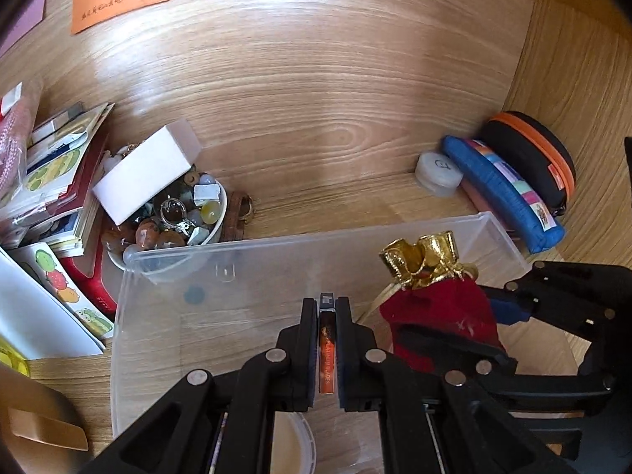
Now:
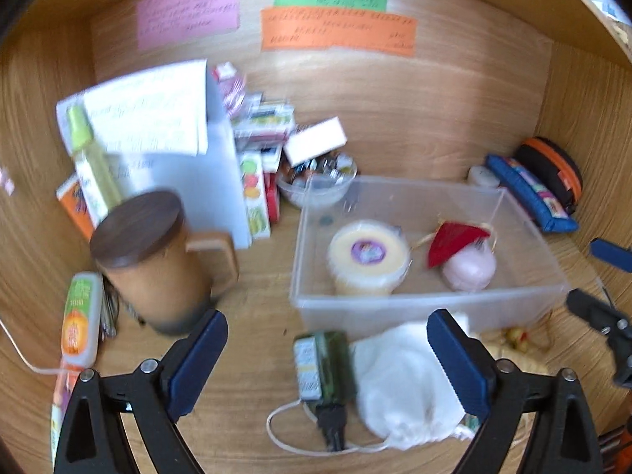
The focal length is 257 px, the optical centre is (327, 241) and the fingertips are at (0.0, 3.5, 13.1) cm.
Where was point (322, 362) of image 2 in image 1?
out of view
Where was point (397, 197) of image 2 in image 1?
[305, 250]
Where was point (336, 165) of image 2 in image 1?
[193, 201]
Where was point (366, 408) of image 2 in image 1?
out of view
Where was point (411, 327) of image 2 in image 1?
out of view
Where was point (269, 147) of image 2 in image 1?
[66, 215]
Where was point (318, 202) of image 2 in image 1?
[169, 278]
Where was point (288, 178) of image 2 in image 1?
[118, 245]
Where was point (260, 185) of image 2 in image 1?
[70, 284]
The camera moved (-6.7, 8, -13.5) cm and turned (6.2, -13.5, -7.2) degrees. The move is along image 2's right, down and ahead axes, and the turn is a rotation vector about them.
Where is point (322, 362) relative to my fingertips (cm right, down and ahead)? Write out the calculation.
Match in image 1: out of view, so can't triangulate
Depth ≈ 16.1 cm
Right of the camera ≈ -0.3 cm
Down from the camera ≈ 8.3 cm
Offset = (right, down, depth) - fingertips = (-0.3, 8.3, 16.1) - (0.0, 3.5, 13.1) = (-0.3, 4.8, 3.0) cm
Between the fingers? no
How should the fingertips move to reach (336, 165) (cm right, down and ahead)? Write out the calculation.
Match in image 1: (193, 201)
Lens distortion: too large to triangulate
Depth ≈ 32.7 cm
Right of the camera ≈ 1.2 cm
Down from the camera ≈ -10.0 cm
Offset = (right, down, depth) - fingertips = (1.2, -10.0, 32.7) - (0.0, 3.5, 13.1) = (1.2, -13.5, 19.6) cm
Between the fingers? no
